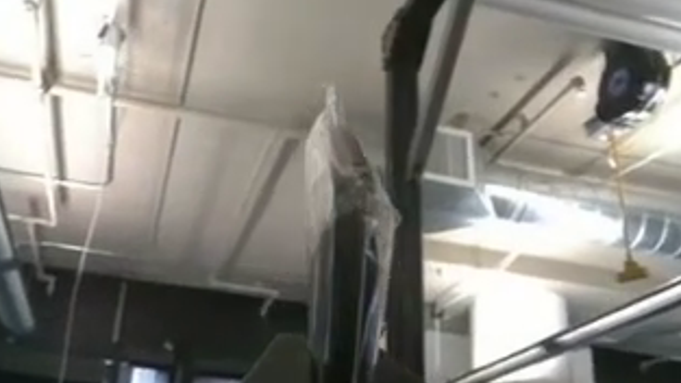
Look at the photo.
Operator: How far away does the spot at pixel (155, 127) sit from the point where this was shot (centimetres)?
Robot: The depth is 335.1 centimetres.
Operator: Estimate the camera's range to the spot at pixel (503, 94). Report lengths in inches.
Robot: 127.9 inches or so.
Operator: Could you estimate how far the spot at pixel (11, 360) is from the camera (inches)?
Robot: 165.8 inches.
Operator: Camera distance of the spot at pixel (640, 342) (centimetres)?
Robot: I'd say 520.1 centimetres.
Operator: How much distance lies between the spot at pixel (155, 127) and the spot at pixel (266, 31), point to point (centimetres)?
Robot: I get 84.5 centimetres.
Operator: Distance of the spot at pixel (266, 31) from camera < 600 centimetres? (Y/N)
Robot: Y
